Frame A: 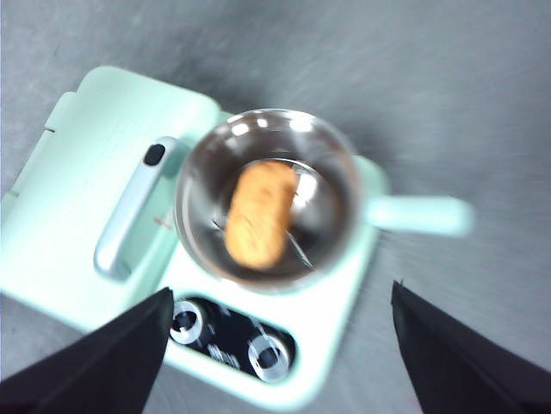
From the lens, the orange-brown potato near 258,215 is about 31 cm away.
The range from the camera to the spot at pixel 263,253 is 31 cm.
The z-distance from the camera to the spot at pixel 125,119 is 40 cm.
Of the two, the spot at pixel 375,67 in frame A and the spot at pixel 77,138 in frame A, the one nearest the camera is the spot at pixel 77,138 in frame A.
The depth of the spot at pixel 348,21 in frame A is 51 cm.
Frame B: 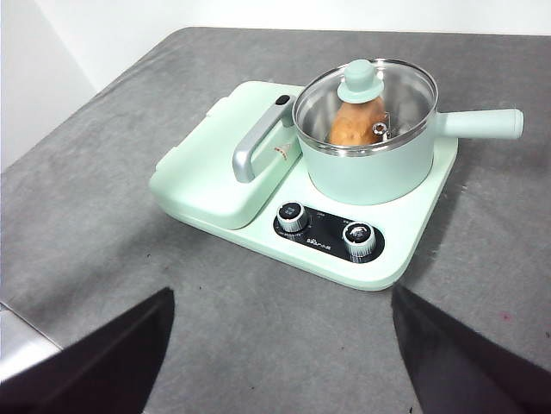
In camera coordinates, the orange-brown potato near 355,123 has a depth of 42 cm.
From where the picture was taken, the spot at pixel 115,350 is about 9 cm away.
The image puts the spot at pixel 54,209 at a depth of 68 cm.
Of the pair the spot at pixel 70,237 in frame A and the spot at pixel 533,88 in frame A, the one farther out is the spot at pixel 533,88 in frame A.
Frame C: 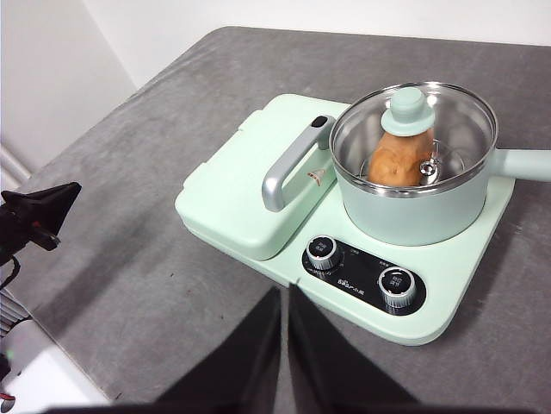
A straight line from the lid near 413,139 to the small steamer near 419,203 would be 7 cm long.
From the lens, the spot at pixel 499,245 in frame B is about 44 cm away.
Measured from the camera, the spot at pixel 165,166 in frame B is 53 cm away.
